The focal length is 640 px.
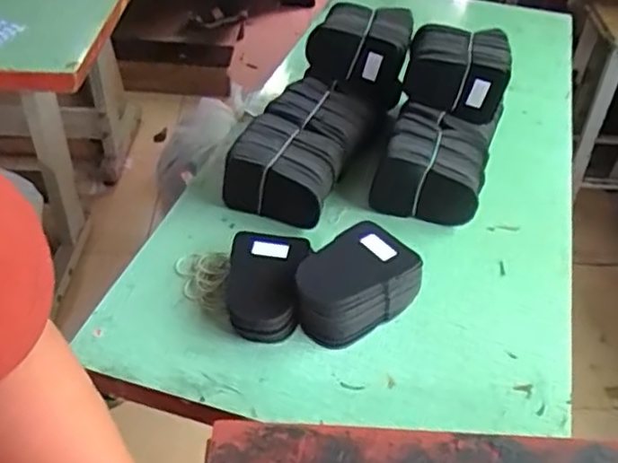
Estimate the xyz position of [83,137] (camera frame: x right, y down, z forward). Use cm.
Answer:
(-68.2, -28.4, 194.3)

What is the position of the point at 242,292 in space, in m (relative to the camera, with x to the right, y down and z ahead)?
(-0.074, 0.068, 0.710)

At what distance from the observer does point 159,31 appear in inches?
91.87

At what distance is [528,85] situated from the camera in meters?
1.16

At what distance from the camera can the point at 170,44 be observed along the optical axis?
240.0 centimetres

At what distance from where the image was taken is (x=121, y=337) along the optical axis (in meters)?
0.70

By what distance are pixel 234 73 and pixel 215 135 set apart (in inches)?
30.84

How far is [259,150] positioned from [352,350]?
0.28 m

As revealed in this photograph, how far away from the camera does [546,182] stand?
0.99 m

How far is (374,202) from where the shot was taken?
87.7cm

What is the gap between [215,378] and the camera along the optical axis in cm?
66.6

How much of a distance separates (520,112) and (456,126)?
241mm

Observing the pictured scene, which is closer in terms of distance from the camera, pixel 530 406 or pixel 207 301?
pixel 530 406

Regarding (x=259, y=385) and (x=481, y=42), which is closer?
(x=259, y=385)

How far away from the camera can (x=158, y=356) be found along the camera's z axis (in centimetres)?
68.2

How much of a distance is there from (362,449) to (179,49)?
2178 mm

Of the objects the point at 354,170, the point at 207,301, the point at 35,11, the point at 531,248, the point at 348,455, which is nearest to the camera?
the point at 348,455

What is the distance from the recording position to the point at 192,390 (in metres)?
0.65

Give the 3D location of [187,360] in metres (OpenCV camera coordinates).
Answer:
(-0.129, 0.137, 0.680)

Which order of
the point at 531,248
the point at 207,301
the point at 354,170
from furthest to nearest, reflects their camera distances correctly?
the point at 354,170
the point at 531,248
the point at 207,301

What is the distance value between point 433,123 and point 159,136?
1.50 m

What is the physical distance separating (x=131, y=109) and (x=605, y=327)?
1639 mm

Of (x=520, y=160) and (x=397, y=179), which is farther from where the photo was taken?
(x=520, y=160)
